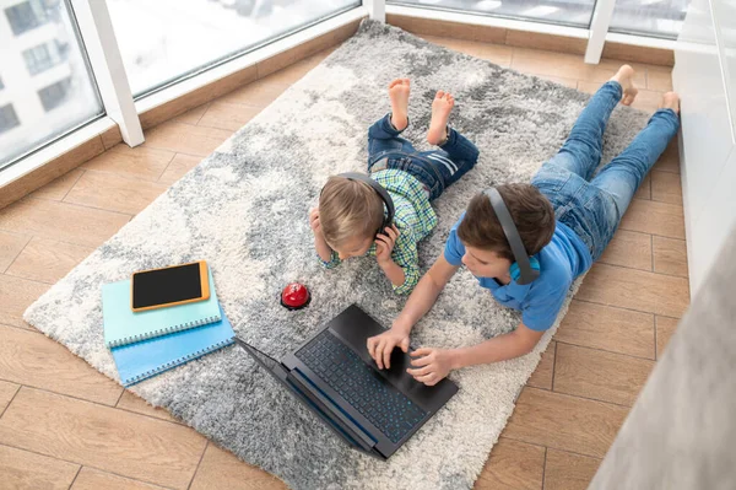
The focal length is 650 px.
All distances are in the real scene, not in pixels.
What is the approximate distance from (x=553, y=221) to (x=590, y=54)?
53.2 inches

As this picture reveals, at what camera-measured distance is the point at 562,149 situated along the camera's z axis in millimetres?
1814

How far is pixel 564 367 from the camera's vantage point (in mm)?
1468

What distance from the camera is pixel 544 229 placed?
3.87 feet

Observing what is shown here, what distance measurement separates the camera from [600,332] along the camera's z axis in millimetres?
1536

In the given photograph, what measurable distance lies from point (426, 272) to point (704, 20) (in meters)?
1.08

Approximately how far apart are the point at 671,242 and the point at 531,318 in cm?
61

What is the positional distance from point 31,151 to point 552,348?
1.50 m

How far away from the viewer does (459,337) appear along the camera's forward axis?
151 cm

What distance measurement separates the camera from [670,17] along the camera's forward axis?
2.29m

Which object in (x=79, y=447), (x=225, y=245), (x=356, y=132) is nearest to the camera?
(x=79, y=447)

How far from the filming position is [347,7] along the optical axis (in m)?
2.46

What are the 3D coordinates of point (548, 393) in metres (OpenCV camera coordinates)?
(0.40, 0.32, 1.42)

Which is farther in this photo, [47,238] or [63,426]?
[47,238]

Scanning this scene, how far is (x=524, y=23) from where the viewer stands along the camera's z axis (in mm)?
2408

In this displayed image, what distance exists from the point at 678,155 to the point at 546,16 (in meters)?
0.79

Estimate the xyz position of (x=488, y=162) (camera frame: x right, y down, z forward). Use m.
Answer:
(0.35, -0.24, 1.91)

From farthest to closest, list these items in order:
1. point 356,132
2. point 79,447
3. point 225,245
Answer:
point 356,132 > point 225,245 > point 79,447

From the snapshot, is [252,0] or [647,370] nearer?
[647,370]

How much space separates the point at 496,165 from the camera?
190 centimetres

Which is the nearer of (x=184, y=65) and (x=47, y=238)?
(x=47, y=238)

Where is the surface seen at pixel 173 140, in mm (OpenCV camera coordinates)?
(-603, -323, 2020)

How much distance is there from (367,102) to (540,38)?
75cm
